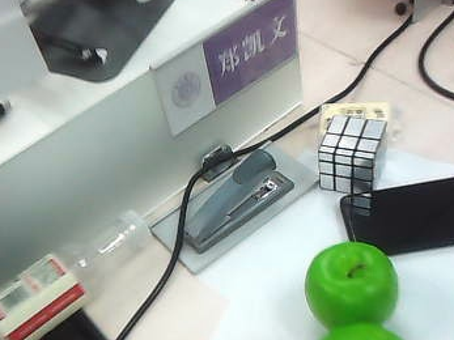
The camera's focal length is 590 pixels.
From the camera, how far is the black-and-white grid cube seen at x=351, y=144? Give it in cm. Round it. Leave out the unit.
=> 61
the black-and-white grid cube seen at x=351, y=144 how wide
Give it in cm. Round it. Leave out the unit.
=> 6
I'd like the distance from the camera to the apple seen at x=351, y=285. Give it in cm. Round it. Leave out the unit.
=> 49
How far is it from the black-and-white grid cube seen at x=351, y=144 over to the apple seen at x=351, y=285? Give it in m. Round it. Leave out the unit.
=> 0.18
